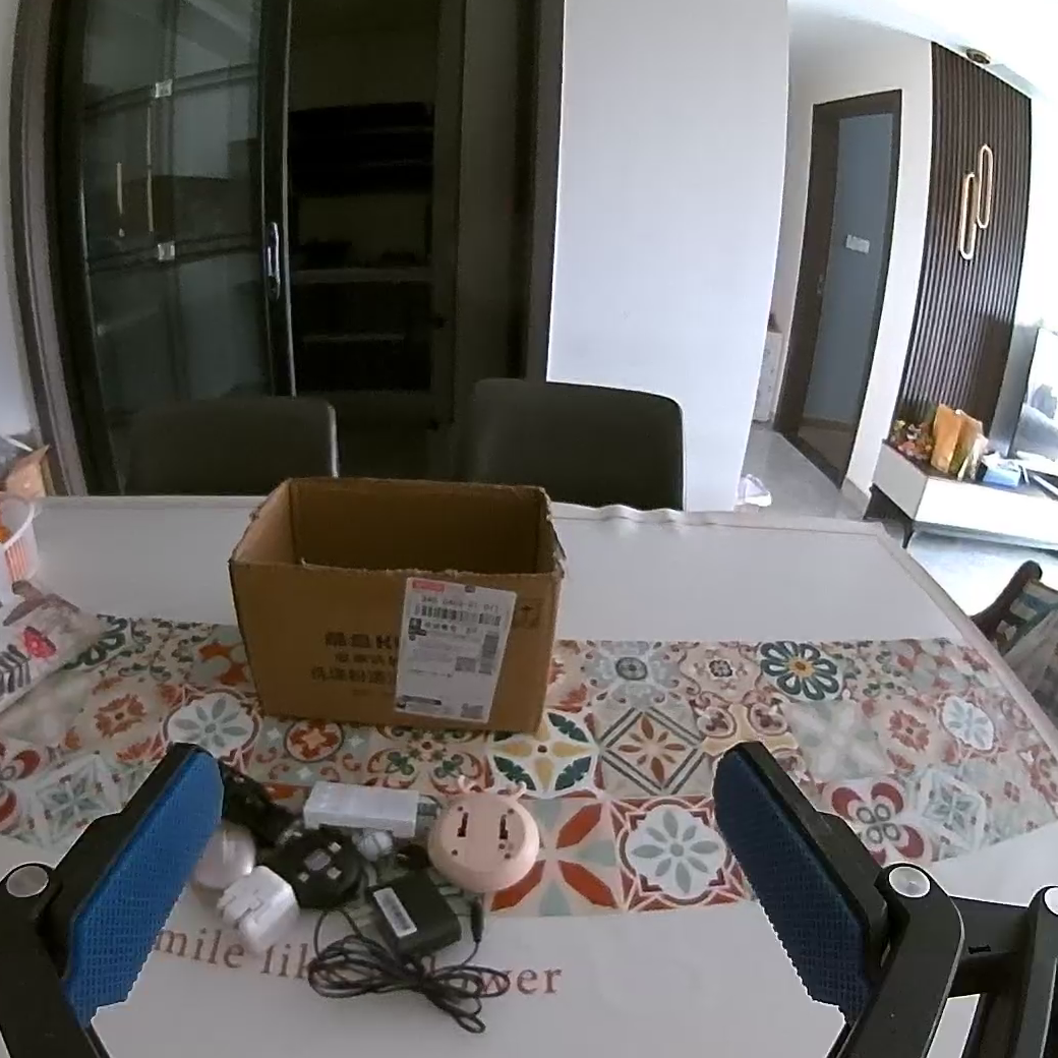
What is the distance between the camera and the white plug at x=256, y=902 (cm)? 31.7 cm
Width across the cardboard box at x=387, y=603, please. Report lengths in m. 0.232 m
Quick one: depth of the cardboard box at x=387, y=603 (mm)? 435 mm
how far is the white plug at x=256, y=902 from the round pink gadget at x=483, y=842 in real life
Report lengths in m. 0.147 m
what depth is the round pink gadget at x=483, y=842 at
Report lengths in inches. 14.8 in
